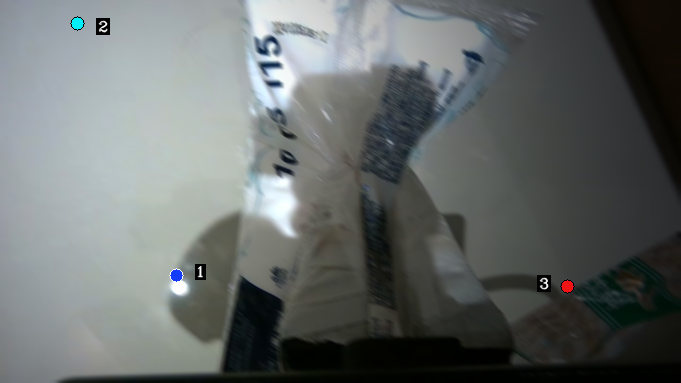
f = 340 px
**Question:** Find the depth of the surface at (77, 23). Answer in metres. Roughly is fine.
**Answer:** 0.15 m

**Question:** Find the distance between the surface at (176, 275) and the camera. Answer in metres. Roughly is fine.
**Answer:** 0.18 m

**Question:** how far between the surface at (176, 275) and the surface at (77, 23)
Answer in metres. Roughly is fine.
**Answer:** 0.13 m

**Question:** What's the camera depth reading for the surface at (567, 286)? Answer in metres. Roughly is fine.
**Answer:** 0.18 m

